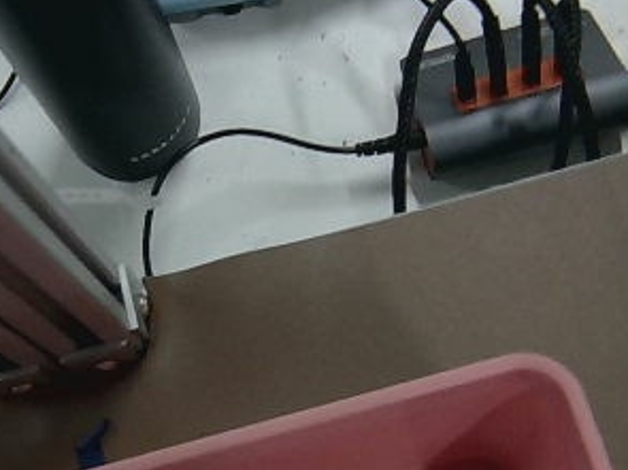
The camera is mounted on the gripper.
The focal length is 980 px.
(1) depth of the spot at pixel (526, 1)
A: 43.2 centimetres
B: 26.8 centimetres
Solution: A
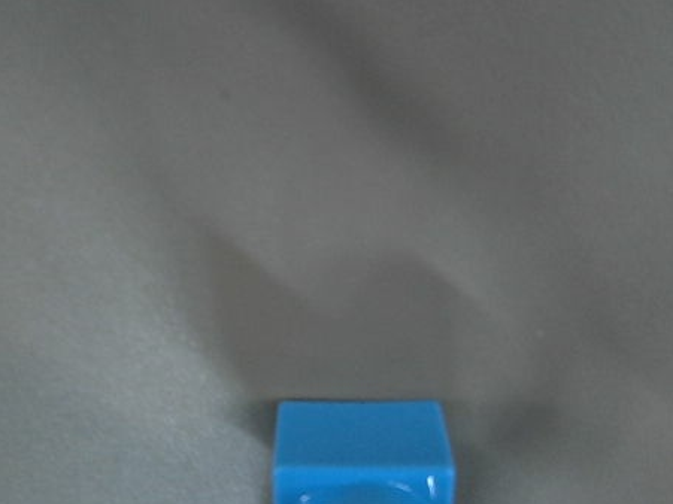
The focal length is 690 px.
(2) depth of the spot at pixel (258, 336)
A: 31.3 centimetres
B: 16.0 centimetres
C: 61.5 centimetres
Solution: B
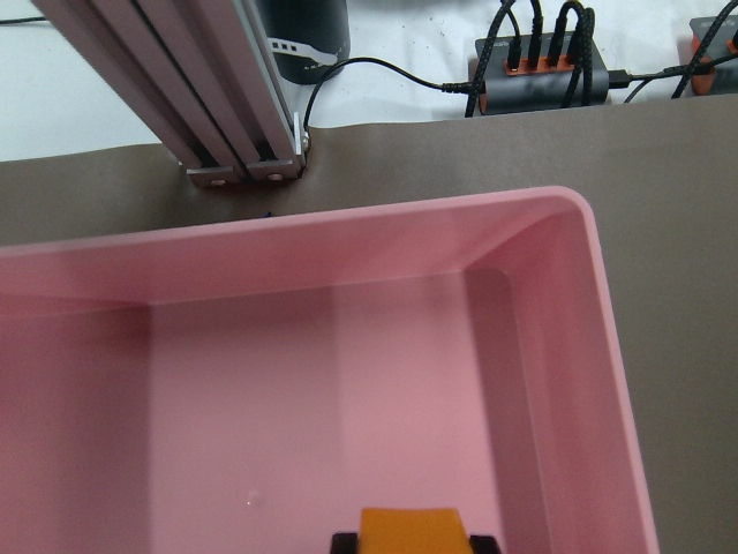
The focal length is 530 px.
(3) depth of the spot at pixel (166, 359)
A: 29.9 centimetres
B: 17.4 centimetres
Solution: A
